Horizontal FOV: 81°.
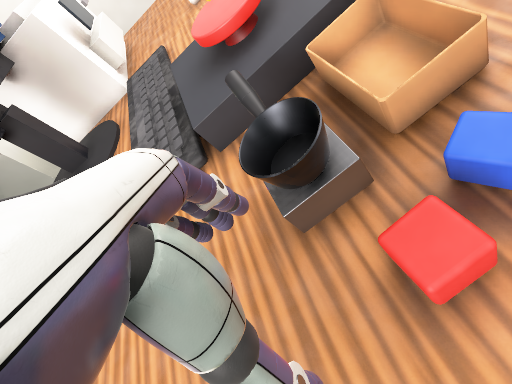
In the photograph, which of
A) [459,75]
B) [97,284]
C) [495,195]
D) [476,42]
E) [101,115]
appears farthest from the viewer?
[101,115]

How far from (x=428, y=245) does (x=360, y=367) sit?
12.3 centimetres

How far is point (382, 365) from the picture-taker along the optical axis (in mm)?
251

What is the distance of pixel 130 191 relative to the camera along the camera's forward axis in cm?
8.7

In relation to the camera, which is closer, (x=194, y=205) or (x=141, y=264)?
(x=141, y=264)

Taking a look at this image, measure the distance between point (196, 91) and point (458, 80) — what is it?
39.9 centimetres

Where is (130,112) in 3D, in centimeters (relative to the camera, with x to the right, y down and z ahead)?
(-35.5, -22.5, 84.5)

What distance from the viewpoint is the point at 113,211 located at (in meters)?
0.076

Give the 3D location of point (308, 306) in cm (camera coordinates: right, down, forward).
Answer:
(5.5, 11.9, 31.1)

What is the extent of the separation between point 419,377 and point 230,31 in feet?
1.648

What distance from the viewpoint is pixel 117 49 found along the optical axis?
3.446ft

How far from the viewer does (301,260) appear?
1.117 ft

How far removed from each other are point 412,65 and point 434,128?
0.336 feet

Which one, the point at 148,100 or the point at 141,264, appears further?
the point at 148,100

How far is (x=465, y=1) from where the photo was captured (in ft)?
1.228

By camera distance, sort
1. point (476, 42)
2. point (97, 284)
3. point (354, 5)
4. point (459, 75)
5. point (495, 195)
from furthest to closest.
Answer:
1. point (354, 5)
2. point (459, 75)
3. point (476, 42)
4. point (495, 195)
5. point (97, 284)

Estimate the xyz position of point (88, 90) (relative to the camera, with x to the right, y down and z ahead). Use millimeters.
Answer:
(-550, -333, 982)

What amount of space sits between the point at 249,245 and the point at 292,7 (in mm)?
382

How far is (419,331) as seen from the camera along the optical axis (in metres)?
0.247

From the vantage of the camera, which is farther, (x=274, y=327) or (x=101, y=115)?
(x=101, y=115)

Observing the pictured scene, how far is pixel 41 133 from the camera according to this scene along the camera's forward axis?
31.22 inches

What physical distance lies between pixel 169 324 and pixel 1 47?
3.794ft

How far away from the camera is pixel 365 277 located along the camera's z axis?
0.956 ft
